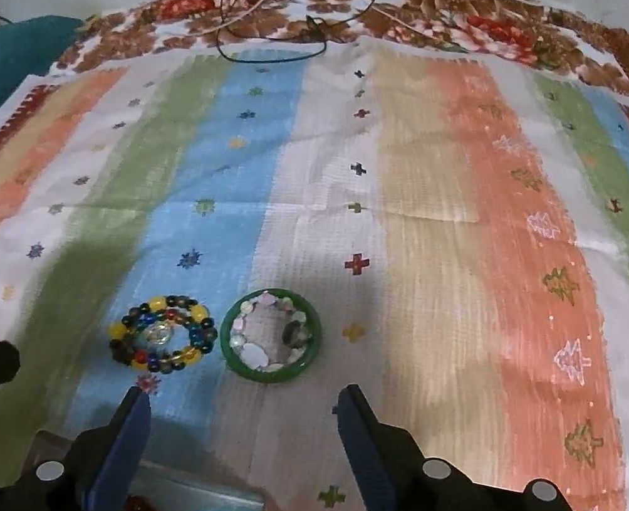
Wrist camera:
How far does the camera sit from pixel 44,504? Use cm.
4.9 cm
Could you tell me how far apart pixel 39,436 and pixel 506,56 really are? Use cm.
82.6 cm
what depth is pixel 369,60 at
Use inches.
21.1 in
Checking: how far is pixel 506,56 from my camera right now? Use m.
0.587 m
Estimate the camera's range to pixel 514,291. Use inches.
11.3 in
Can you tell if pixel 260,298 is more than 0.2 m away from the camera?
yes
